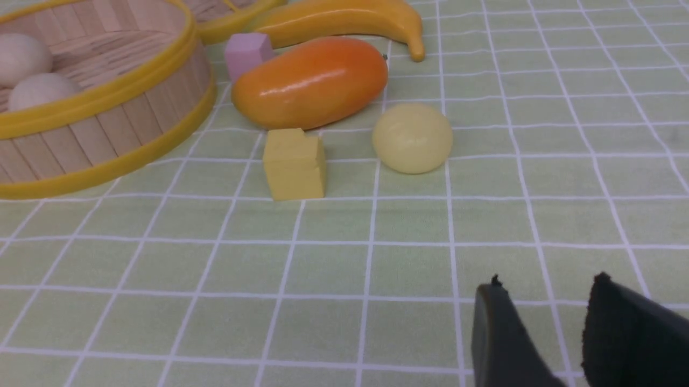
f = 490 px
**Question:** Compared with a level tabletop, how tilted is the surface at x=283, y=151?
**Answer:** about 1°

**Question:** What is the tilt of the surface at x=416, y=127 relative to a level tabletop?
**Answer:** about 25°

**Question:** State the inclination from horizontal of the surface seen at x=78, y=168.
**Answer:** about 88°

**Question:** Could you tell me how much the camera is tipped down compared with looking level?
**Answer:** about 42°

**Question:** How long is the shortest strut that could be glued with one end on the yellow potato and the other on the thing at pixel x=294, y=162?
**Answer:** about 35 millimetres

